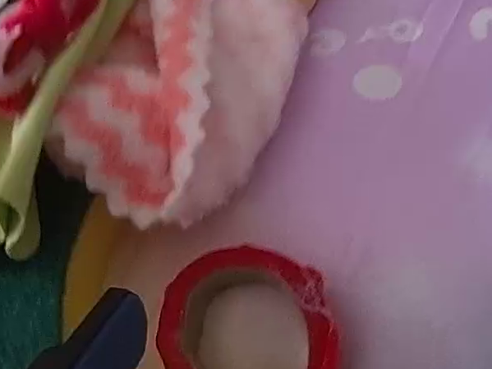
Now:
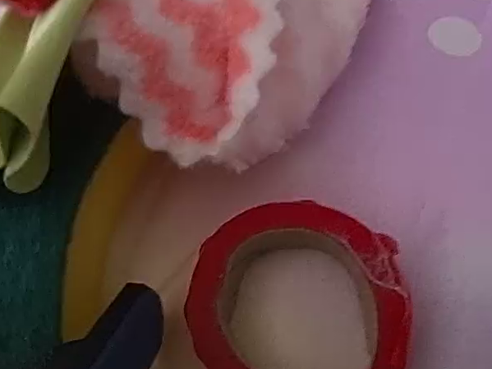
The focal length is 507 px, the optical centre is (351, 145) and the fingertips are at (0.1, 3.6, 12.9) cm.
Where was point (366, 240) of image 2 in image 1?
[296, 273]
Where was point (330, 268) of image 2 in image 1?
[274, 298]
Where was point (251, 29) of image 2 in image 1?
[184, 110]
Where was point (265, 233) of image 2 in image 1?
[215, 274]
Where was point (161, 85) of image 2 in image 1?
[118, 164]
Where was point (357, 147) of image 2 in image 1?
[292, 194]
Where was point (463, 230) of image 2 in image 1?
[390, 257]
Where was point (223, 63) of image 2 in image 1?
[166, 140]
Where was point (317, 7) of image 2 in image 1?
[246, 78]
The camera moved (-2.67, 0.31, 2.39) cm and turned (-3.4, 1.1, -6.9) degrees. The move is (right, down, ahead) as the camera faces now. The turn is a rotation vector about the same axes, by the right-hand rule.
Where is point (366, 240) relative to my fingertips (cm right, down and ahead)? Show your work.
Same point in image 1: (296, 273)
Lens distortion: small
With the camera's turn undone = (296, 273) rotated by (3.4, -1.1, 6.9) degrees = (274, 234)
Parallax in x = 274 - 366 = -92 px
Pixels from centre = 274 - 351 = -77 px
Depth = (focal length * move right - pixels from centre * move ahead) / parallax = (507 * (-2.67) - (-77) * 2.39) / (-92) = (-1353.69 - (-184.03)) / (-92) = -1169.66 / (-92) = 12.7 cm
Right of the camera = (x - centre x) * depth / focal length = (366 - 351) * 12.7 / 507 = 0.4 cm
Down from the camera = (y - centre y) * depth / focal length = (240 - 145) * 12.7 / 507 = 2.4 cm
From the fingertips = (right, down, depth) - fingertips = (0.4, 2.4, 12.7) - (0.1, 3.6, 12.9) = (0.3, -1.2, -0.2) cm
Between the fingers? maybe
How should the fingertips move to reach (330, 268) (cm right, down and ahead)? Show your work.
Same point in image 1: (274, 298)
Lens distortion: small
With the camera's turn undone = (274, 298) rotated by (3.4, -1.1, 6.9) degrees = (249, 256)
Parallax in x = 249 - 330 = -81 px
Pixels from centre = 249 - 351 = -102 px
Depth = (focal length * move right - pixels from centre * move ahead) / parallax = (507 * (-2.67) - (-102) * 2.39) / (-81) = (-1353.69 - (-243.78)) / (-81) = -1109.91 / (-81) = 13.7 cm
Right of the camera = (x - centre x) * depth / focal length = (330 - 351) * 13.7 / 507 = -0.6 cm
Down from the camera = (y - centre y) * depth / focal length = (268 - 145) * 13.7 / 507 = 3.3 cm
From the fingertips = (right, down, depth) - fingertips = (-0.6, 3.3, 13.7) - (0.1, 3.6, 12.9) = (-0.7, -0.3, 0.8) cm
Between the fingers? maybe
